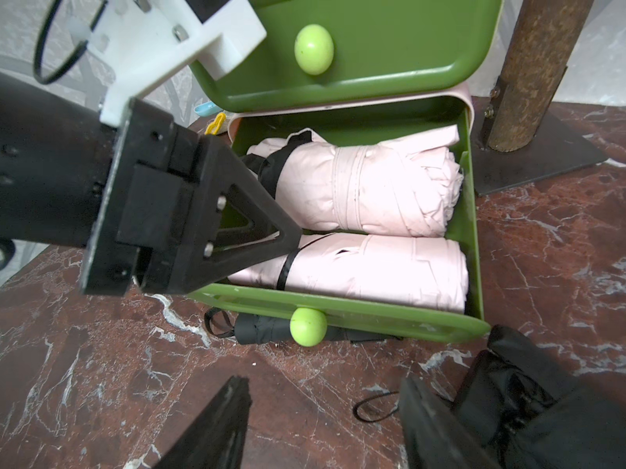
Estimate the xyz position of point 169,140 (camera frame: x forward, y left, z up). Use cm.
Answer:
(9.9, 5.2, 3.2)

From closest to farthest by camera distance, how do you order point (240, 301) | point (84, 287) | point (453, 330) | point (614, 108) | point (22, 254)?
point (84, 287)
point (453, 330)
point (240, 301)
point (614, 108)
point (22, 254)

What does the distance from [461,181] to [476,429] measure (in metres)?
0.151

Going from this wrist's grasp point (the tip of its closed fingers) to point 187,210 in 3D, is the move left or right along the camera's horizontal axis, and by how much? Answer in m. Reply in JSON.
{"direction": "left", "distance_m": 0.056}

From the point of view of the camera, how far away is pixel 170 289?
0.113 metres

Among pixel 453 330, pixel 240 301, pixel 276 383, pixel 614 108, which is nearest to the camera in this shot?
pixel 453 330

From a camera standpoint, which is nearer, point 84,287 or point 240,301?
point 84,287

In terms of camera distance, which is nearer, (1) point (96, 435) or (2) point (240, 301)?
(2) point (240, 301)

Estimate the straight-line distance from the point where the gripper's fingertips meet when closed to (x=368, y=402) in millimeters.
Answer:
147

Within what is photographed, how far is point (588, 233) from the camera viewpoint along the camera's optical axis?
0.802ft

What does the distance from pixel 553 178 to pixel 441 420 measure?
0.341m

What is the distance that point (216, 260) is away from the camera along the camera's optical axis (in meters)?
0.129

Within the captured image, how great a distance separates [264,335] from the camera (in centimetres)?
22.9

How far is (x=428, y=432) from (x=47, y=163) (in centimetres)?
14.5

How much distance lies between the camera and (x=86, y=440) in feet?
0.834

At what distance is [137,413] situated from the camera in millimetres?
256

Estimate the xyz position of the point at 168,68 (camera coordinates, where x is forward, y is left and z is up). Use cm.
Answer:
(12.0, 6.4, 6.9)

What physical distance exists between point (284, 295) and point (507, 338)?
154mm

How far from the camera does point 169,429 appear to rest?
0.788 ft

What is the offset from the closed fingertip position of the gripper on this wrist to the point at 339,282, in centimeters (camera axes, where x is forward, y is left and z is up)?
(5.7, -1.1, 2.5)

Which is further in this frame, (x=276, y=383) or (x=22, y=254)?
(x=22, y=254)

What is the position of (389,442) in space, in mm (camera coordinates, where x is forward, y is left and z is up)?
(195, -58, -146)

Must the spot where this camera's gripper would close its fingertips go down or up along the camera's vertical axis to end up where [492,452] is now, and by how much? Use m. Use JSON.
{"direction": "down", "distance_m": 0.075}

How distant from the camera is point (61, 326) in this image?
0.344 metres

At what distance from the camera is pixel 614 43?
0.318 meters

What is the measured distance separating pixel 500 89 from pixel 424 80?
0.633 feet

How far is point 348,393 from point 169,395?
0.173m
